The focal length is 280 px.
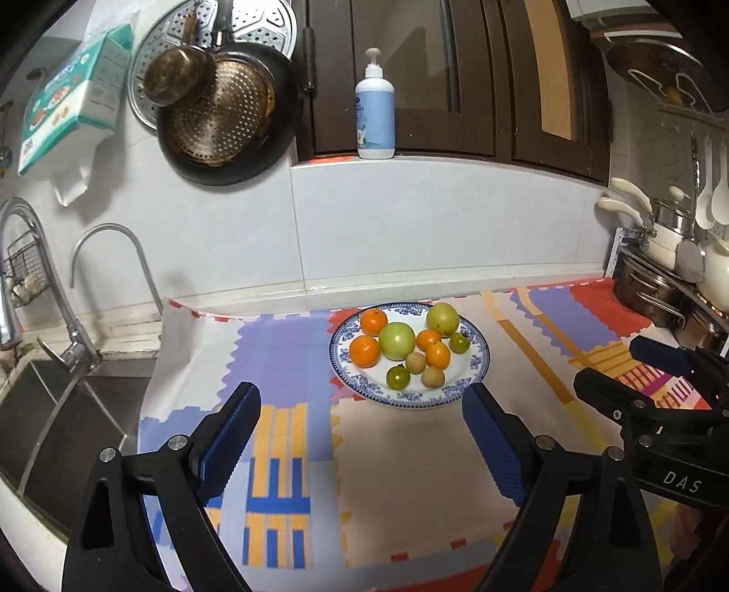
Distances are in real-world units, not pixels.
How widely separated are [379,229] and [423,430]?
0.298 meters

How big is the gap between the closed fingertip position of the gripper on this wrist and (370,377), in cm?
21.2

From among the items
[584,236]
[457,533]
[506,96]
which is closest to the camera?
[457,533]

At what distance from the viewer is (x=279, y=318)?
456 millimetres

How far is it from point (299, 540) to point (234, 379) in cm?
23.4

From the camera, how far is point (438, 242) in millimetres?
448

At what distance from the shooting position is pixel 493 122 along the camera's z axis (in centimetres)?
40.2

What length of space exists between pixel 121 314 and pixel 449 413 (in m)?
0.627

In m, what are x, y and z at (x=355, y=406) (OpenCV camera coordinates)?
(-0.006, 0.111, 0.305)

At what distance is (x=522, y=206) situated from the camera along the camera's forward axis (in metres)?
0.424

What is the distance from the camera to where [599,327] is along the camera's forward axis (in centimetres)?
38.9

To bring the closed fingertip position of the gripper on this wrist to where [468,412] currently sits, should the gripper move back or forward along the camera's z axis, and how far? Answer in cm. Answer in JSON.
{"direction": "back", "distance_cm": 2.8}

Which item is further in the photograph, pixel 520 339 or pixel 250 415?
pixel 520 339

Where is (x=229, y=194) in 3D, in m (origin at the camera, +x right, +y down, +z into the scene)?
(-0.199, -0.174, 0.363)

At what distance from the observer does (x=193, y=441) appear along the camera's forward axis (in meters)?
0.067

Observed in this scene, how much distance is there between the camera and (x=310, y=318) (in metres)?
0.454

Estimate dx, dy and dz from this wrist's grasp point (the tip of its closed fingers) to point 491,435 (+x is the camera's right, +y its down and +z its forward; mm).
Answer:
(44, 7, -51)

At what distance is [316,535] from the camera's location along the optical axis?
17.7 cm

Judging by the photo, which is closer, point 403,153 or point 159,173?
point 159,173

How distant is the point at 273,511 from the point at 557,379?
375 millimetres

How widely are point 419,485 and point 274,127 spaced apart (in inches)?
17.24

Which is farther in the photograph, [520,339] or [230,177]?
[520,339]

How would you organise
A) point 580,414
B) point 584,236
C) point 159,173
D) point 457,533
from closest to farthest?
point 457,533
point 580,414
point 159,173
point 584,236

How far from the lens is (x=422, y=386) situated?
321 mm

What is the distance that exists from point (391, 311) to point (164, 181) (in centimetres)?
43.5

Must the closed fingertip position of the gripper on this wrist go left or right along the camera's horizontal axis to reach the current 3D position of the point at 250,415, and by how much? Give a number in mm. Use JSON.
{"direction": "left", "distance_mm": 42}

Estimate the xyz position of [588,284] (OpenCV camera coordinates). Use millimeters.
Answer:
(535, -58, 496)
